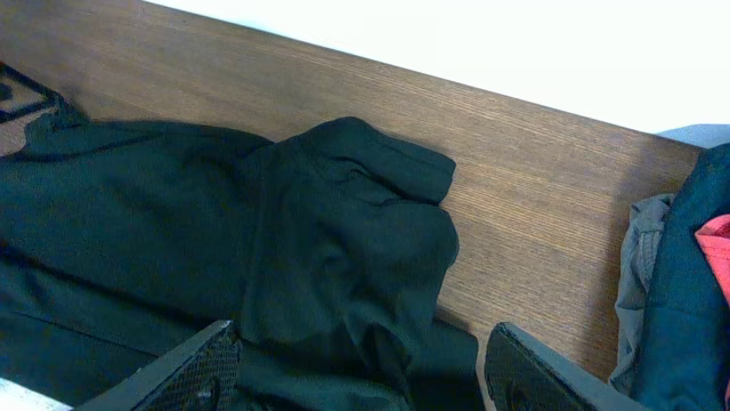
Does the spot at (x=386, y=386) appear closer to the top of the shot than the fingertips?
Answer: No
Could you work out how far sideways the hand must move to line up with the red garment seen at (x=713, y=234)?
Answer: Right 27.1cm
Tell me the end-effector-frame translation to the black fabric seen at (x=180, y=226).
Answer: Left 19.4cm, then down 11.3cm, then forward 27.3cm
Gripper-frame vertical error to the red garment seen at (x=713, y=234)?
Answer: Down 6.8cm
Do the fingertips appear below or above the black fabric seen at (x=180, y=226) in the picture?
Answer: Below
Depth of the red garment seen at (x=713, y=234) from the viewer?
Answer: 28.4cm
